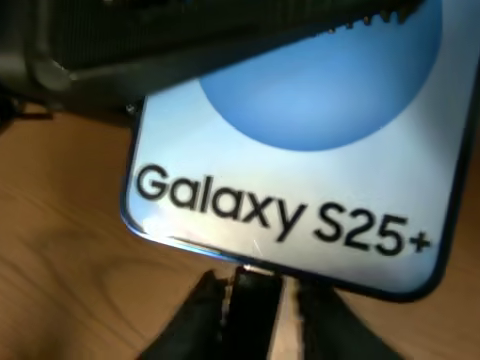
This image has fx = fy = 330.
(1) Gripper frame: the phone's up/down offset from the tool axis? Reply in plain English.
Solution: Measured in the wrist cam image, the phone's vertical distance from the end effector's aim line is 4.7 centimeters up.
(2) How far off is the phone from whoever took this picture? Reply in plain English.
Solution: The picture puts the phone at a depth of 6.9 centimeters.
